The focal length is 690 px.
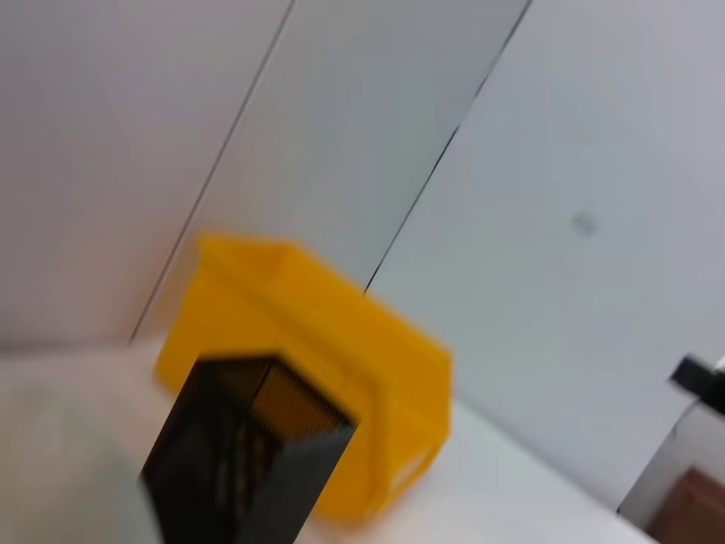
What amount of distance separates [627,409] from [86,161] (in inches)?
25.85

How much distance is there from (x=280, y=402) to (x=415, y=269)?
1.714 feet

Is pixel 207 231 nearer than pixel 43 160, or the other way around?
pixel 43 160

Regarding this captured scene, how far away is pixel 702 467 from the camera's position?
259.5 cm

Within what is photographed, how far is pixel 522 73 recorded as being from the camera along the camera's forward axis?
0.85 m

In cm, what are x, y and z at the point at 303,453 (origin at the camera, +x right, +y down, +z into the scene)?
(-2.6, 9.0, 34.8)

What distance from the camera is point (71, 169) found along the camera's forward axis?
1.423 feet

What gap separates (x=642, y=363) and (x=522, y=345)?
0.14 m

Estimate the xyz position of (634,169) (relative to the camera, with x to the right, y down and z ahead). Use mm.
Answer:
(323, -122, 804)

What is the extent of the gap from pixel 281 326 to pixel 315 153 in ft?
0.73

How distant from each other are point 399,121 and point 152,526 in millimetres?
535

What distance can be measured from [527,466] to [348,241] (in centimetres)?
32.8

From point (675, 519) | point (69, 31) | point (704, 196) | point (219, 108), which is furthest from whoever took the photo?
point (675, 519)

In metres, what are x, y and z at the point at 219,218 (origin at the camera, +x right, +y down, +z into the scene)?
(-0.114, -0.048, 0.582)

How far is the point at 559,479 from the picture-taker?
0.80m

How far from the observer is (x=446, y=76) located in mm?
784

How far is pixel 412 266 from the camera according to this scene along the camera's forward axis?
917 mm

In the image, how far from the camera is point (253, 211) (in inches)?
24.33

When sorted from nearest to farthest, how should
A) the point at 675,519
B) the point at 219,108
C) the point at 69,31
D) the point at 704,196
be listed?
the point at 69,31
the point at 219,108
the point at 704,196
the point at 675,519

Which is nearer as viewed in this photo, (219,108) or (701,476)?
(219,108)

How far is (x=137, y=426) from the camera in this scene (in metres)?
0.48

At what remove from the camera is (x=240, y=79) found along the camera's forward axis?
20.11 inches

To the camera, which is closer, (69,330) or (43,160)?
(43,160)
